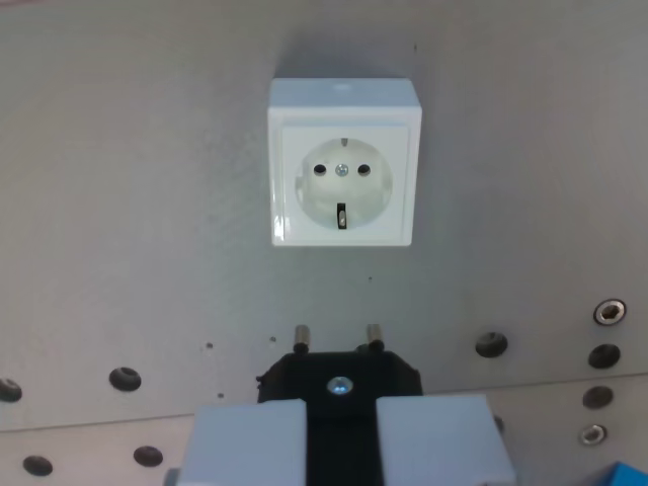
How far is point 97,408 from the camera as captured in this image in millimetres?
365

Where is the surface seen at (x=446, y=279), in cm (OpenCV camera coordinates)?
(6.2, 1.6, 32.9)

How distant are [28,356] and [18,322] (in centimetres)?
2.3

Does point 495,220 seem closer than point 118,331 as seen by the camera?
Yes

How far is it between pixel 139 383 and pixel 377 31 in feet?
0.764

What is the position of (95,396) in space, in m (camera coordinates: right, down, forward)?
(-0.136, 0.086, 0.361)

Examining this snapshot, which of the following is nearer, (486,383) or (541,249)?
(541,249)

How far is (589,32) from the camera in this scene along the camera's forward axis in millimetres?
273

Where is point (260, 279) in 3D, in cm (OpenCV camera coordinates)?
(-3.7, 1.6, 32.7)

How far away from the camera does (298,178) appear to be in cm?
25.0

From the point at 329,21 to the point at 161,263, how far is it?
0.148m

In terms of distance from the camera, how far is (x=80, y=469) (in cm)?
38.7

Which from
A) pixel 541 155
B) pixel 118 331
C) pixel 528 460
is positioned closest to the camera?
pixel 541 155

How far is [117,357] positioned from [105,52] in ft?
0.550

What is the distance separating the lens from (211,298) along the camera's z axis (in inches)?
13.05

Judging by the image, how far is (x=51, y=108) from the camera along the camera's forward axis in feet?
0.934

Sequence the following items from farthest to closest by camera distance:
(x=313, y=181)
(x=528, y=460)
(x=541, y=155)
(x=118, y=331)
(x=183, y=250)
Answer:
(x=528, y=460)
(x=118, y=331)
(x=183, y=250)
(x=541, y=155)
(x=313, y=181)

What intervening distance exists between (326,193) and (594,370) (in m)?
0.202

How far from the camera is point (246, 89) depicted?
28.2 centimetres

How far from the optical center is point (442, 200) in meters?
0.308

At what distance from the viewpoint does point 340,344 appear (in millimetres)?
347

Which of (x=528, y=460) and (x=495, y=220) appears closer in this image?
(x=495, y=220)

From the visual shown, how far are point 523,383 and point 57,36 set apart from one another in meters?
0.303
